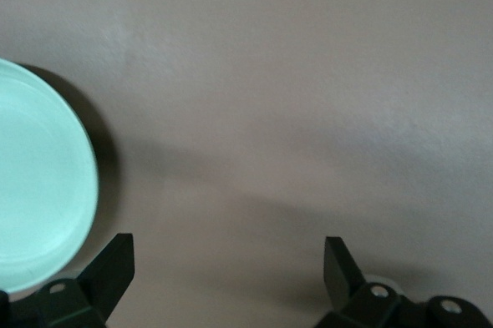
Prompt: tool tip to the pale green plate at x=38, y=166, distance please
Report lengths in centimeters.
Response: 20.8

